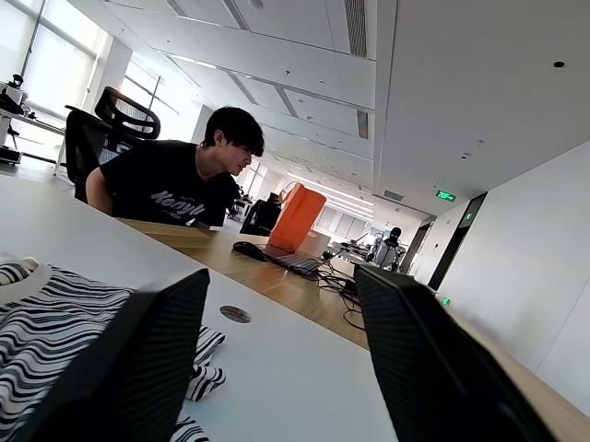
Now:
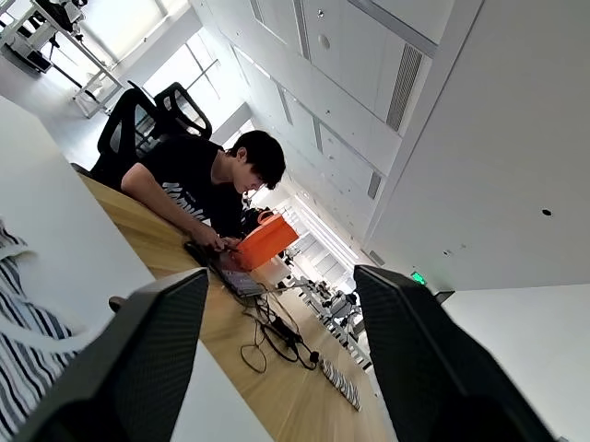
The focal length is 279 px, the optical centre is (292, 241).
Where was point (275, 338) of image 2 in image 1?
[359, 296]
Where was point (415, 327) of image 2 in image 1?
on the gripper
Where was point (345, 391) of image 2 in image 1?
hidden
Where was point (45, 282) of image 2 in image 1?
hidden
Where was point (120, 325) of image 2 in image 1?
on the gripper
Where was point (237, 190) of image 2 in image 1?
moved
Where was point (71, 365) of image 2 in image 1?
on the gripper
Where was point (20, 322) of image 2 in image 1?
hidden
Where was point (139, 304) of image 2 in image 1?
on the gripper
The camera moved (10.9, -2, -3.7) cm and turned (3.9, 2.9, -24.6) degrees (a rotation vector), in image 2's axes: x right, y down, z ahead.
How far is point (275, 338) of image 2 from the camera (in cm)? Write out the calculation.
Match in image 1: (359, 296)
Lens distortion: small
Corrected for the turn = (359, 296) rotated by (-3.9, -2.9, 24.6) degrees = (313, 335)
Disparity in x = 313 - 275 = 38 px
Pixels from centre = 313 - 292 = 21 px
Depth = (focal length × move right - pixels from centre × move ahead) / disparity = (279 × 10.9 - 21 × (-3.7)) / 38 = (3041.1 - (-77.7)) / 38 = 3118.8 / 38 = 82.1 cm
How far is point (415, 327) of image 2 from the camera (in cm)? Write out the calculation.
Match in image 1: it moves with the camera, so can't triangulate
Estimated depth ≈ 6.4 cm
